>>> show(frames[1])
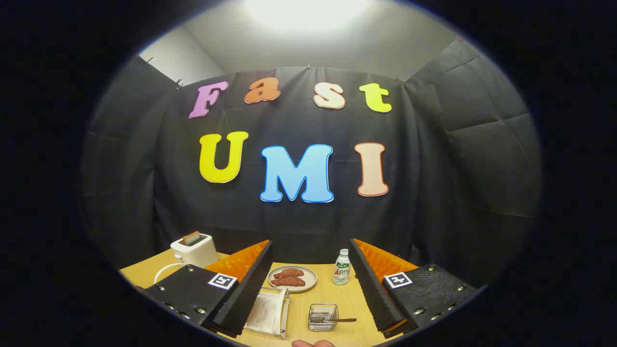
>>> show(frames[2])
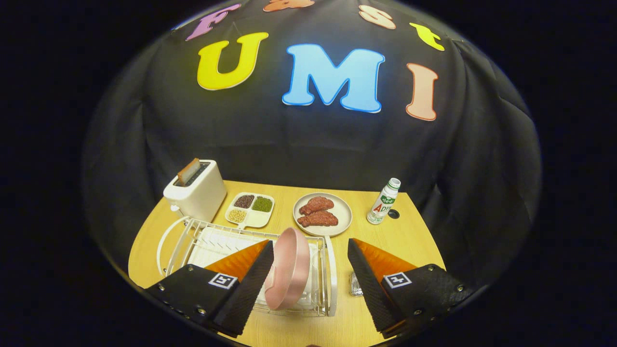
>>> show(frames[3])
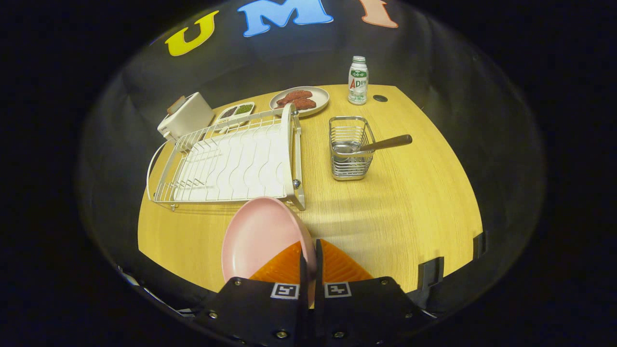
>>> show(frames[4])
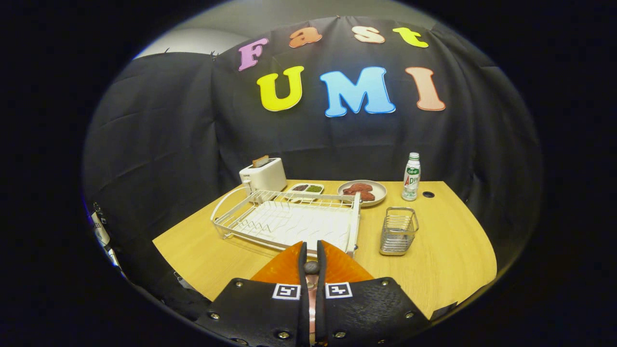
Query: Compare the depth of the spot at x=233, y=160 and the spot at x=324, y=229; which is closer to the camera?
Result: spot at x=324, y=229
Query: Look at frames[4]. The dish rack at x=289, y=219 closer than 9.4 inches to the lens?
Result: no
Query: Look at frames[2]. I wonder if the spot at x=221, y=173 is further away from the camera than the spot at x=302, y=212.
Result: yes
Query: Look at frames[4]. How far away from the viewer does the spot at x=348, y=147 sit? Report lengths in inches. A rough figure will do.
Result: 29
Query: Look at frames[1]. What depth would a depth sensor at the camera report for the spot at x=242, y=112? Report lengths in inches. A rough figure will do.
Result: 29
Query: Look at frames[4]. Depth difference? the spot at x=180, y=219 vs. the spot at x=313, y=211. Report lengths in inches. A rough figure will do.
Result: 6
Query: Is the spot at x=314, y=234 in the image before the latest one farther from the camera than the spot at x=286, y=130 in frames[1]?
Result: no
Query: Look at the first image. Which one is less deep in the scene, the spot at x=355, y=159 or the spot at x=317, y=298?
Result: spot at x=317, y=298
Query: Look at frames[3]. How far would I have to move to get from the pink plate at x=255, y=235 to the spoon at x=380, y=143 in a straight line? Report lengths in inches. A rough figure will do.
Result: 9
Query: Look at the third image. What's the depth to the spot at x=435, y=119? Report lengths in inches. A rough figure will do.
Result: 22
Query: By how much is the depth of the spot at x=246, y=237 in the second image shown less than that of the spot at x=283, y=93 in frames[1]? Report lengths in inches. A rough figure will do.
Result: 14
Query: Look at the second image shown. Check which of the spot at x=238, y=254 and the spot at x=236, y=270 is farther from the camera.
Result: spot at x=238, y=254
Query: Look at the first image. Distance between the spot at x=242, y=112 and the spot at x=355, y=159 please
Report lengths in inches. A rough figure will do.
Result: 26
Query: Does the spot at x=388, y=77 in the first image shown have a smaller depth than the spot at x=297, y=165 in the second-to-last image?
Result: no
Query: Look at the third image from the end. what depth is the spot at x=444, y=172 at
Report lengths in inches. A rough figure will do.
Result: 25
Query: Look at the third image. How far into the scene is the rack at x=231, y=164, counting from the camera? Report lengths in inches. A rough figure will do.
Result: 14
